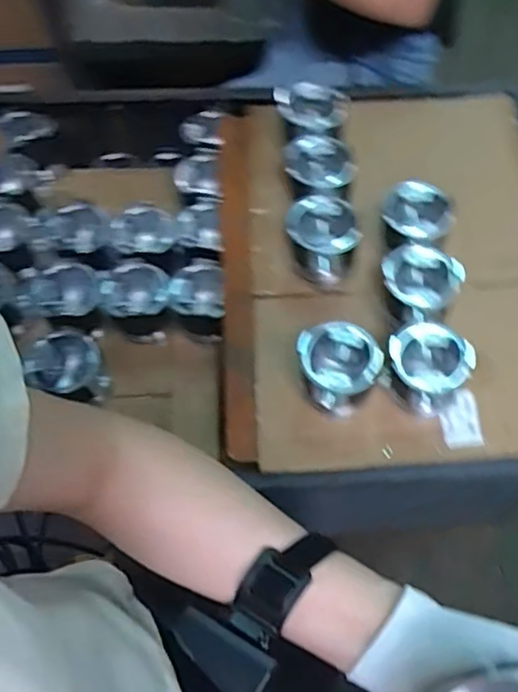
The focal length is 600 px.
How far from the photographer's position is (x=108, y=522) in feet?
1.267

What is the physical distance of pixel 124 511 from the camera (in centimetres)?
37.7

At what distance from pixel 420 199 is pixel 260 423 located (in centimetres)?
40.0

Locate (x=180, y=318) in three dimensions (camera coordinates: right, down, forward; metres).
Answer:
(-0.109, -0.035, 0.948)

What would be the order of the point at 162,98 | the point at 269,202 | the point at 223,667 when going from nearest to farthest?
1. the point at 223,667
2. the point at 269,202
3. the point at 162,98

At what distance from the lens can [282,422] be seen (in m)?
0.828

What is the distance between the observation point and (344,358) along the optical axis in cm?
79.7

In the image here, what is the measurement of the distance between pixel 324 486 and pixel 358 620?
0.456m

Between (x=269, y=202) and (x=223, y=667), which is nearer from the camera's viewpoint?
(x=223, y=667)

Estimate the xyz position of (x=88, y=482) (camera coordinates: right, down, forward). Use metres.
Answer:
(-0.095, 0.082, 0.362)

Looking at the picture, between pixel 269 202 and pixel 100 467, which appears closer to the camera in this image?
pixel 100 467

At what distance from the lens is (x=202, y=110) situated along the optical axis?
45.65 inches

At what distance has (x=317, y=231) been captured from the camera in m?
0.889

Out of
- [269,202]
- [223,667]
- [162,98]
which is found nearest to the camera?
[223,667]

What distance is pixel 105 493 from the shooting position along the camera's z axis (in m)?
0.369

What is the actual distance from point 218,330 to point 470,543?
0.866 metres

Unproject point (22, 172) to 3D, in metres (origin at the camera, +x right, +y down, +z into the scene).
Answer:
(-0.385, -0.284, 1.137)

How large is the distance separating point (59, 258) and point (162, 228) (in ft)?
0.540

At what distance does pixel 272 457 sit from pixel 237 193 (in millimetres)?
481

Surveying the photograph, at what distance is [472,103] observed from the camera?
107.9cm

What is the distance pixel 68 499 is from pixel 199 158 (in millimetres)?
860

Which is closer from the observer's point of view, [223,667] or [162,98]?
[223,667]

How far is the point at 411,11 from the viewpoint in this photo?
3.665ft
